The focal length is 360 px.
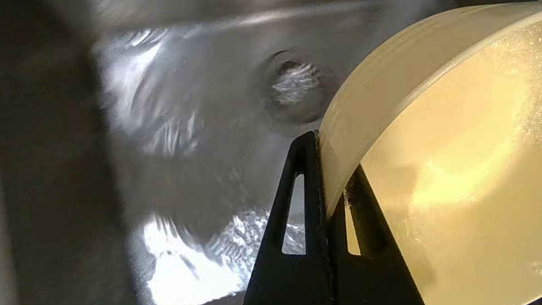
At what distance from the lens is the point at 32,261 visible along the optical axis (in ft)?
0.712

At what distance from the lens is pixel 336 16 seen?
1.733ft

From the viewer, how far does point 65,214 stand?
273mm

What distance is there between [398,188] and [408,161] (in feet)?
0.045

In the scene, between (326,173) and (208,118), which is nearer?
(326,173)

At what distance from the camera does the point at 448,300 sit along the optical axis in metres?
0.145

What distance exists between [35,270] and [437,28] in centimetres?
24.6

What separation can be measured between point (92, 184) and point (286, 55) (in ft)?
0.981

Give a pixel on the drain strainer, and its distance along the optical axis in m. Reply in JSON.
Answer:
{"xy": [292, 82], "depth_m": 0.502}

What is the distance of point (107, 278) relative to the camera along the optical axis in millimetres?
320

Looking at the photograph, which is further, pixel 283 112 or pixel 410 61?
pixel 283 112

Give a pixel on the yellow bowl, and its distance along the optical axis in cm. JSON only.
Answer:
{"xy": [480, 168], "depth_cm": 16.9}

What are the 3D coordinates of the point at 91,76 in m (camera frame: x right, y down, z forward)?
(-0.207, -0.087, 0.424)

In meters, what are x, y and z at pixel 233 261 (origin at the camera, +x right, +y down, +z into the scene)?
(-0.046, 0.133, 0.438)

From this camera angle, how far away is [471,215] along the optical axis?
16.6 centimetres

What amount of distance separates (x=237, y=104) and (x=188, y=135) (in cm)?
7.5

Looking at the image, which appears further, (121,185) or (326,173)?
(121,185)

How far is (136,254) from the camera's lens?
1.366 ft

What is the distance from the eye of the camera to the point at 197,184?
1.496 feet
